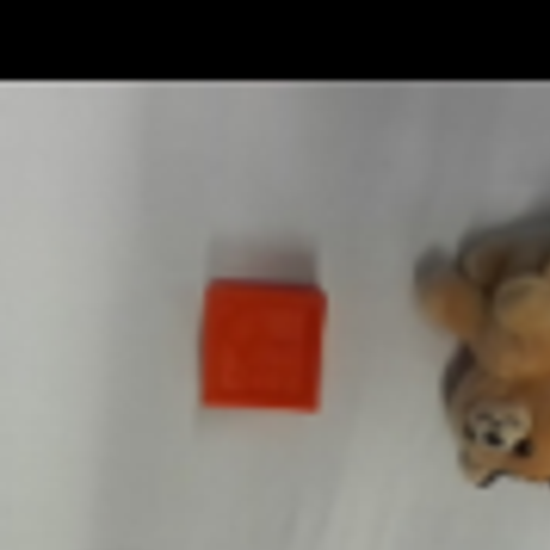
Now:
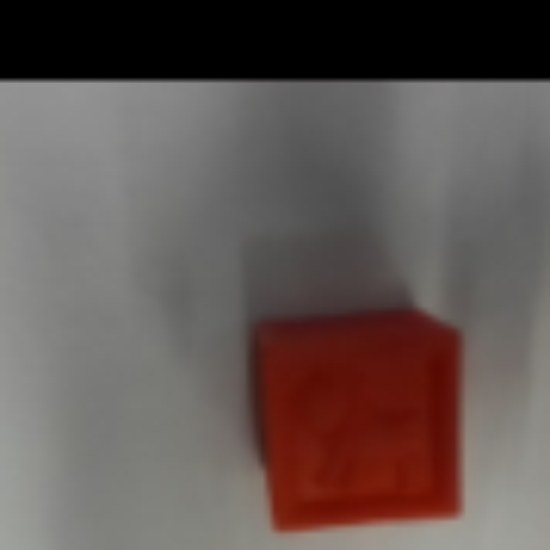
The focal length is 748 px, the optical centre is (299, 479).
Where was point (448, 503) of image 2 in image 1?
[310, 402]
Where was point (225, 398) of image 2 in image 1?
[187, 327]
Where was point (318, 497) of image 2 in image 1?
[231, 388]
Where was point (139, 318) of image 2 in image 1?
[137, 267]
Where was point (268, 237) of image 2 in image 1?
[226, 226]
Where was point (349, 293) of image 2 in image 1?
[274, 269]
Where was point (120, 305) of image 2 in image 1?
[126, 257]
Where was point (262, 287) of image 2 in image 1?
[219, 257]
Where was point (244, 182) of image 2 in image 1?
[214, 189]
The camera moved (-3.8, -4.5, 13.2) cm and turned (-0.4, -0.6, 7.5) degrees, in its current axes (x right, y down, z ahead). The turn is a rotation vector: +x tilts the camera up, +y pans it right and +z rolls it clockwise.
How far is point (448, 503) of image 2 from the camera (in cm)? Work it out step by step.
Match in image 1: (310, 402)
Lens distortion: small
With the camera's turn undone = (310, 402) rotated by (0.4, 0.6, -7.5) degrees = (307, 395)
Parallax in x = 307 - 448 = -141 px
Pixels from centre = 307 - 299 = 8 px
Depth = (focal length * move right - pixels from centre * move ahead) / parallax = (748 * (-3.8) - 8 * 13.2) / (-141) = (-2842.4 - 105.6) / (-141) = -2948 / (-141) = 20.9 cm
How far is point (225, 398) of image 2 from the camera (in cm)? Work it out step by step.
Match in image 1: (187, 327)
Lens distortion: small
With the camera's turn undone = (187, 327) rotated by (0.4, 0.6, -7.5) degrees = (176, 337)
Parallax in y = 337 - 398 = -61 px
Pixels from centre = 337 - 479 = -142 px
Depth = (focal length * move down - pixels from centre * move ahead) / parallax = (748 * (-4.5) - (-142) * 13.2) / (-61) = (-3366 - (-1874.4)) / (-61) = -1491.6 / (-61) = 24.5 cm
